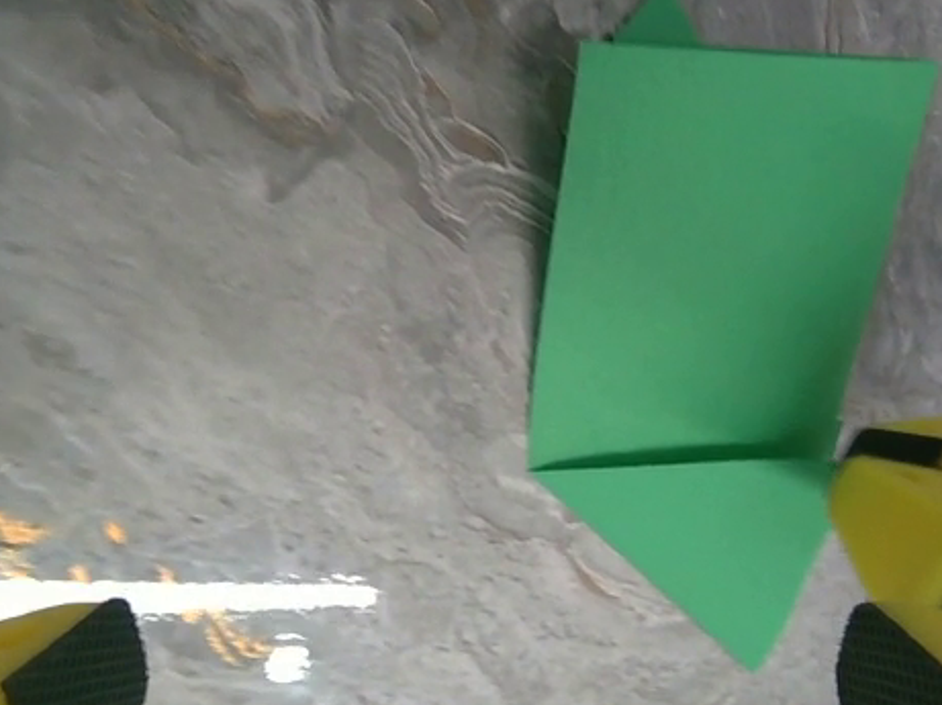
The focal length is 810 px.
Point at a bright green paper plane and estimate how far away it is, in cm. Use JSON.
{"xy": [734, 178], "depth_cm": 17.9}
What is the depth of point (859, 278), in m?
0.20
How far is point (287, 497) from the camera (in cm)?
15.2
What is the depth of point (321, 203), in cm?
14.3
